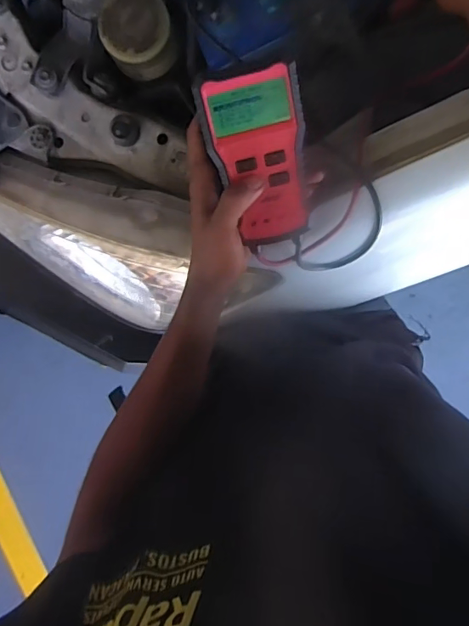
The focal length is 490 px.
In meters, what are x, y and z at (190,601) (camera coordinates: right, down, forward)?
(-0.022, 0.146, 0.246)

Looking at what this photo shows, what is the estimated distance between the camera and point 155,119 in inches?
22.74

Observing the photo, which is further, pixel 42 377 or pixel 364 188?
pixel 42 377

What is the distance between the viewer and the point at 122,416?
45.2 cm

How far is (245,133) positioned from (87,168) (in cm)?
28.2

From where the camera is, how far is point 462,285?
1.328 metres

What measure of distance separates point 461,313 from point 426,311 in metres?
0.098

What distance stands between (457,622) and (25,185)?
2.094 feet

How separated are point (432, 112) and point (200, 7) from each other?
0.884 ft

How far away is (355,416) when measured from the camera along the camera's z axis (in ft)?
1.657

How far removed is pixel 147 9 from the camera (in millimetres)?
506

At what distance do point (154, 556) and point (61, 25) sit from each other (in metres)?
0.600

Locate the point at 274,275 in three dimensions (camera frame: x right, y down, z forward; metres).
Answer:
(0.044, -0.040, 0.528)

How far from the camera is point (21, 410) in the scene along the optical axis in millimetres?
1640

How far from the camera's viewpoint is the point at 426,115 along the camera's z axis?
18.24 inches

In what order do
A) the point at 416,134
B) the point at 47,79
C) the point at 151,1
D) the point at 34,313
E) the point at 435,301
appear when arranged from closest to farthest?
1. the point at 416,134
2. the point at 151,1
3. the point at 47,79
4. the point at 34,313
5. the point at 435,301

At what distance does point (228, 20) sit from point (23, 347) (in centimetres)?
130.8

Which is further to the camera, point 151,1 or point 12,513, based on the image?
point 12,513

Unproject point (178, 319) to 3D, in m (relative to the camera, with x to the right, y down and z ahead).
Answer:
(-0.052, 0.006, 0.457)

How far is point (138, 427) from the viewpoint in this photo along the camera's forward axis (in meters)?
0.452

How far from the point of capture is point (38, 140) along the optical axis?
1.938ft

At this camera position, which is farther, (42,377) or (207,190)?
(42,377)

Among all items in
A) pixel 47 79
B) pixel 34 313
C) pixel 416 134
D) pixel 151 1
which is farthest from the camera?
pixel 34 313
